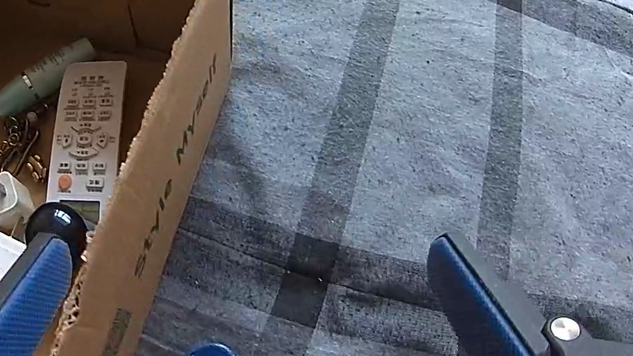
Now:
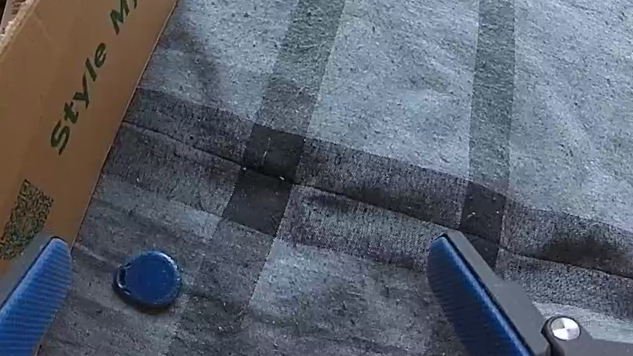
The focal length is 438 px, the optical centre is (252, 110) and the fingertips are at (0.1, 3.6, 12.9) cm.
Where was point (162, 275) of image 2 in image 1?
out of view
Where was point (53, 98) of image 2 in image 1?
[137, 239]
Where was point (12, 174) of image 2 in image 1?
[109, 308]
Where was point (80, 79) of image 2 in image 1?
[155, 215]
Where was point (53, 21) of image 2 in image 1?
[139, 184]
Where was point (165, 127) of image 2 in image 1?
[218, 235]
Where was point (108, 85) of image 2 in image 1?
[171, 206]
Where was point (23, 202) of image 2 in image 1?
[115, 324]
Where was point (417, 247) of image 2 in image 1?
[430, 333]
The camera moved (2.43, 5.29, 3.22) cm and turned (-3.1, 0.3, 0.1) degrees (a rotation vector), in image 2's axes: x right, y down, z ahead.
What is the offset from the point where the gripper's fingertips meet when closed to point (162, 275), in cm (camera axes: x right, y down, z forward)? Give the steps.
Match in image 1: out of view, so can't triangulate
Depth by eye ≈ 19.3 cm
Right of the camera ≈ -4.3 cm
Down from the camera ≈ 7.8 cm
Offset = (right, down, depth) − fingertips = (-4.3, 7.8, 19.3) − (0.1, 3.6, 12.9) = (-4.4, 4.2, 6.4) cm
Would the fingertips close on that exact spot? no
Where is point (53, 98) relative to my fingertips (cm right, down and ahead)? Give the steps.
Match in image 1: (137, 239)
Lens distortion: too large to triangulate
Depth by eye ≈ 15.6 cm
Right of the camera ≈ -7.7 cm
Down from the camera ≈ -0.5 cm
Offset = (right, down, depth) − fingertips = (-7.7, -0.5, 15.6) − (0.1, 3.6, 12.9) = (-7.8, -4.1, 2.7) cm
Would the fingertips close on that exact spot? no
